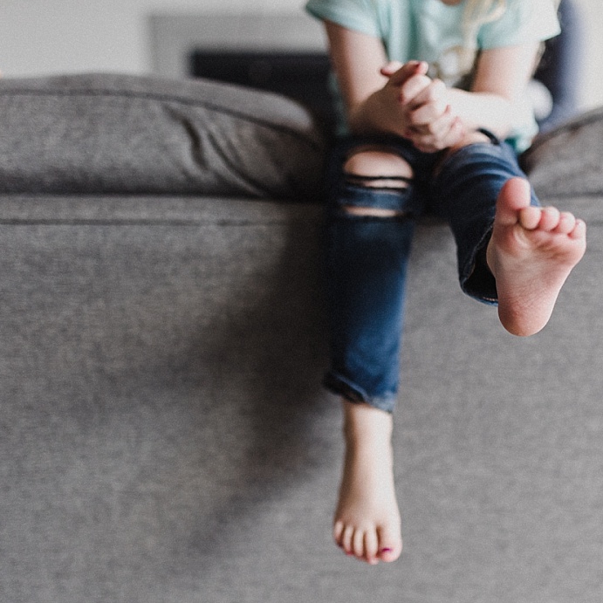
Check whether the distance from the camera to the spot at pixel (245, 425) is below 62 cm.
Nope.

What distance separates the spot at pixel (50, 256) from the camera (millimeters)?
The camera sees the spot at pixel (50, 256) at a depth of 846 mm.

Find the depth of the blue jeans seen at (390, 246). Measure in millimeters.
The blue jeans seen at (390, 246) is at a depth of 839 mm.

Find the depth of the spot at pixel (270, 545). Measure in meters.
The spot at pixel (270, 545) lies at roughly 0.939 m from the camera.

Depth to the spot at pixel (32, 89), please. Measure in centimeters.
In this image, the depth of the spot at pixel (32, 89) is roughly 89.5 cm.

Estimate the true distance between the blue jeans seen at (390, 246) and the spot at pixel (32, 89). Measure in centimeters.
Measured in 3D, the distance from the blue jeans seen at (390, 246) to the spot at pixel (32, 89) is 42.6 cm.

